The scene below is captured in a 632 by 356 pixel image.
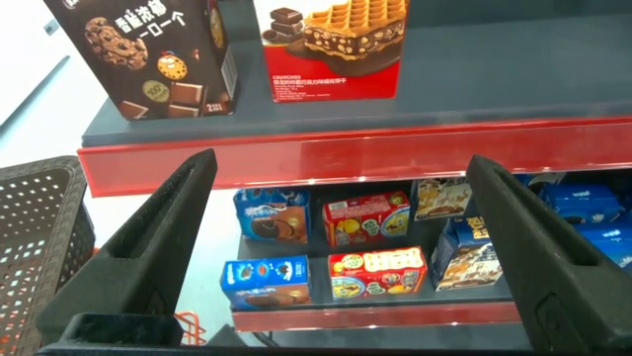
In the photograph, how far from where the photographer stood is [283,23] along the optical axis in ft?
0.59

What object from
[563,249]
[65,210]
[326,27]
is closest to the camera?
[563,249]

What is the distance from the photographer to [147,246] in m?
0.08

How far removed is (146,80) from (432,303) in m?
0.44

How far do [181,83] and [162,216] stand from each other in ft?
0.48

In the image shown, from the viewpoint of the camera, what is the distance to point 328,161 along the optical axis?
220mm

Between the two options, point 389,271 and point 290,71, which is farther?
point 389,271

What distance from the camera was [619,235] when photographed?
419 millimetres

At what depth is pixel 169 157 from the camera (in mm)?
219

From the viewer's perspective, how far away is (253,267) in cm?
43.9

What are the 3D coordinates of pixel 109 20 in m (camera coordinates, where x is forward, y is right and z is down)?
(0.177, -0.114, -0.090)

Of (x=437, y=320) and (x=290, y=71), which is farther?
(x=437, y=320)

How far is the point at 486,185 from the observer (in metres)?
0.11

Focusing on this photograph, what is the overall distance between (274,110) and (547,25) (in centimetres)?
25.5

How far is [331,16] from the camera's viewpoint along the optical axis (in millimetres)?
178

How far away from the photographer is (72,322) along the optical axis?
6.0 centimetres

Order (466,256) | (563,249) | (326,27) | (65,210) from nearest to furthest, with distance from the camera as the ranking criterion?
(563,249)
(326,27)
(65,210)
(466,256)

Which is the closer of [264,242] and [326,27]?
[326,27]

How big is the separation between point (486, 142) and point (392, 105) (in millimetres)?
67

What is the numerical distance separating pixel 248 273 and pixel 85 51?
32.1 centimetres

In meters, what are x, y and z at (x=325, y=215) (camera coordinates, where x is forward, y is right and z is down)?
(0.490, 0.016, 0.049)

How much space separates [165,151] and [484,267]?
40.8 cm

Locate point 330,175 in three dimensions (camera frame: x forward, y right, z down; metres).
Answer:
(0.226, 0.011, -0.005)
